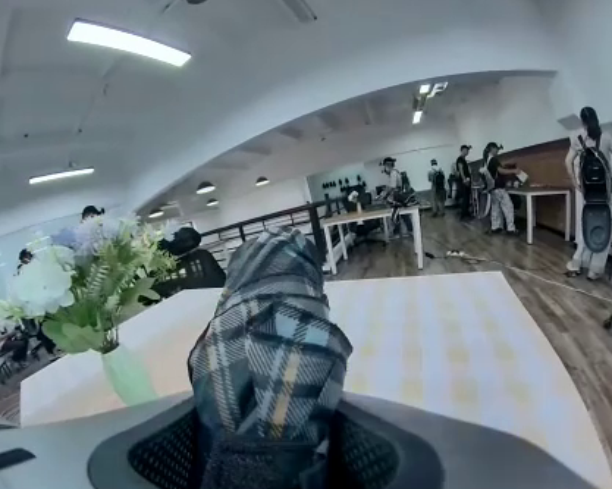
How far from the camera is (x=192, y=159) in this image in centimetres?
505.5

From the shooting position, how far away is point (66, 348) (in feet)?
0.62

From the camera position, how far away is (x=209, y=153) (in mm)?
4916

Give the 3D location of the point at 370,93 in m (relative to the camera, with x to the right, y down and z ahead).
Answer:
(1.228, -2.723, 3.765)

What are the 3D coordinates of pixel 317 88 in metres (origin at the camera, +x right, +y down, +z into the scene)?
(0.312, -2.940, 3.936)

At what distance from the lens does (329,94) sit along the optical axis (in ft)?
12.87

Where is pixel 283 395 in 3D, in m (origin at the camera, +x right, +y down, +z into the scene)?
(-0.007, 0.063, 0.079)

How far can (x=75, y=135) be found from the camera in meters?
3.89

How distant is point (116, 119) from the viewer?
14.162 ft

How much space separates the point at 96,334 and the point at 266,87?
16.961 feet

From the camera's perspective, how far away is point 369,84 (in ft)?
12.05

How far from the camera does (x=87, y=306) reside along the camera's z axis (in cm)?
21.5

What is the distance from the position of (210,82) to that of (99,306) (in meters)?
5.86

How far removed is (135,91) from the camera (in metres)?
3.86

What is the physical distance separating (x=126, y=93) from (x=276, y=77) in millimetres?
3471

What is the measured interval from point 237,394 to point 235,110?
5505 millimetres

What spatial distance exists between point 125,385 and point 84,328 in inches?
4.94

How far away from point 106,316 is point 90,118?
6960mm
